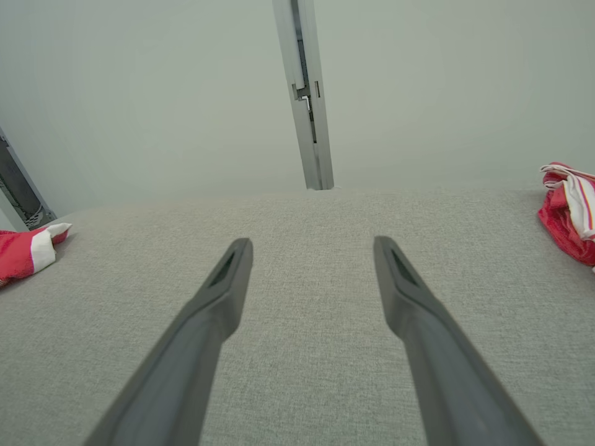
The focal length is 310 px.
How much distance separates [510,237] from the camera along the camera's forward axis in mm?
305

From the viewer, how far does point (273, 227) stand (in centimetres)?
40.0

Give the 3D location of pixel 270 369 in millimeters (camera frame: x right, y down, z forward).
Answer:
(-20, 109, 227)

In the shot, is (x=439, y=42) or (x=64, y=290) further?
(x=439, y=42)

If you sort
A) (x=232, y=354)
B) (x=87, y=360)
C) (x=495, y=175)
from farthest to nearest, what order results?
(x=495, y=175)
(x=87, y=360)
(x=232, y=354)

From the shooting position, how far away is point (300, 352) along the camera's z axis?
9.23 inches

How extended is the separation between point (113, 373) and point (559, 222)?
0.448 metres

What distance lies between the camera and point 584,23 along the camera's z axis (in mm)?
521

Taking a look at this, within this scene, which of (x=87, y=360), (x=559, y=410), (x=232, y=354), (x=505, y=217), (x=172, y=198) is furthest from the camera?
(x=172, y=198)

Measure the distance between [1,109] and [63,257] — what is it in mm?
832

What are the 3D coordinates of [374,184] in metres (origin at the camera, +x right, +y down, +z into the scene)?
(0.195, -0.098, 0.770)

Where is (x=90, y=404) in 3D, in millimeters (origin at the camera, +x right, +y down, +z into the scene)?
(-160, 141, 232)

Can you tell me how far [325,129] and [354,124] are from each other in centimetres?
7.1

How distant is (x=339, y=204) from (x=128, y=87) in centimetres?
68.5

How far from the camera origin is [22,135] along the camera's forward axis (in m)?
0.935

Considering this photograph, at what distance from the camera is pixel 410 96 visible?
649 millimetres

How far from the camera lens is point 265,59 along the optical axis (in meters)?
0.675

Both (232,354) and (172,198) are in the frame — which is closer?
(232,354)

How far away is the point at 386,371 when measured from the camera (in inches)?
8.27

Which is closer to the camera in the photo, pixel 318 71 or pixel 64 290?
pixel 64 290

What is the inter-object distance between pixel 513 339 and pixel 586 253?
4.67 inches

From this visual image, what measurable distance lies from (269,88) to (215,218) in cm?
40.2

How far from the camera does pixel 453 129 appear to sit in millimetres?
666
